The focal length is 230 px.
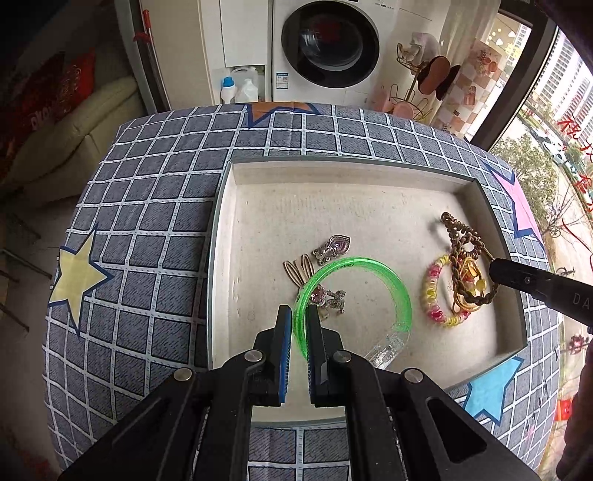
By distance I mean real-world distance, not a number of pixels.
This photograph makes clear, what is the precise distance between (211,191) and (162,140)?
145 mm

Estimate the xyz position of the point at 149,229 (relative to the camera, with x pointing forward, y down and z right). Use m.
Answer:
(0.196, -0.024, -0.152)

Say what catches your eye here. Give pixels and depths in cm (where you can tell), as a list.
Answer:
- heart brooch (332, 250): 18.5 cm
- shallow beige tray (334, 167): 20.7 cm
- rabbit brooch (326, 296): 17.4 cm
- translucent green bangle (393, 285)
- washing machine (326, 44)

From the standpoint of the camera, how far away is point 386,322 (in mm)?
170

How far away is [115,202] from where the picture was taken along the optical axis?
20.8 centimetres

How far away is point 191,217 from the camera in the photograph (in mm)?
204

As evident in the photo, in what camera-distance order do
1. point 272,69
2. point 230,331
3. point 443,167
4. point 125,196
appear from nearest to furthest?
point 230,331, point 125,196, point 443,167, point 272,69

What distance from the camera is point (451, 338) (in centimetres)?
16.4

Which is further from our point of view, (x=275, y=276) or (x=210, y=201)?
(x=210, y=201)

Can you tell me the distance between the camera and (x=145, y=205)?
207 millimetres

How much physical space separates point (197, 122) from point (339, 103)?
117.3 centimetres

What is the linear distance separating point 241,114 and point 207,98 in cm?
83.6

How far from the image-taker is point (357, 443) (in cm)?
3.9

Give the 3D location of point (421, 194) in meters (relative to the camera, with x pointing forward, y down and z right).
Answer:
(0.230, -0.067, 0.141)

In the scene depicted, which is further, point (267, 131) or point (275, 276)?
point (267, 131)

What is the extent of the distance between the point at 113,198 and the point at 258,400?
0.942 ft

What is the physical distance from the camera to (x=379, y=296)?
0.584 feet

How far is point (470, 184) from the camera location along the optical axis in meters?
0.22
